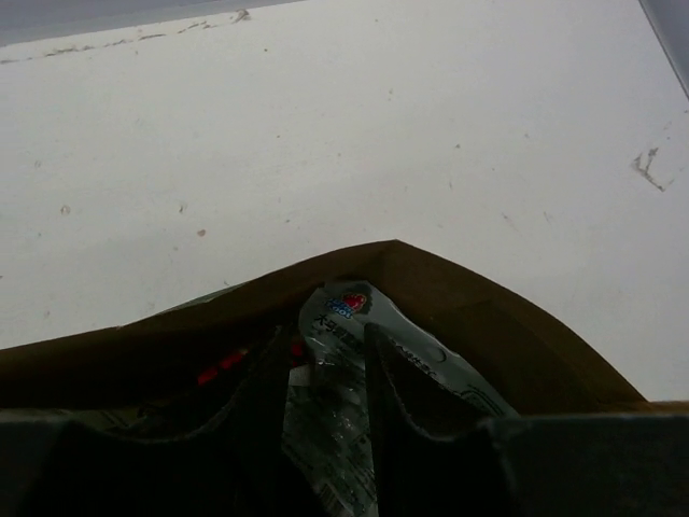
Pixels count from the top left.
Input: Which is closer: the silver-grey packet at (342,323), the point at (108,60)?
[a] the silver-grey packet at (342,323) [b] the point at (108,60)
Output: [a]
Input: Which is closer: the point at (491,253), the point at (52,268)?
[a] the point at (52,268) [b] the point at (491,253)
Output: [a]
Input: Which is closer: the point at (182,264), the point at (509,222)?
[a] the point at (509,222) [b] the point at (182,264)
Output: [b]
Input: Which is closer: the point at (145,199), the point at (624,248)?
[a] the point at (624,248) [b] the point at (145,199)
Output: [b]
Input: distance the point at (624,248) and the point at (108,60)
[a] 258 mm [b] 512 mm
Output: [b]
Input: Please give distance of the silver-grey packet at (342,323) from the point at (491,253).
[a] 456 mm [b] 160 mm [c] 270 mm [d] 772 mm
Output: [c]
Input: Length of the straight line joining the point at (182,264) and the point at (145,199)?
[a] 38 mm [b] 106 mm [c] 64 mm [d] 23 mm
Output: [c]
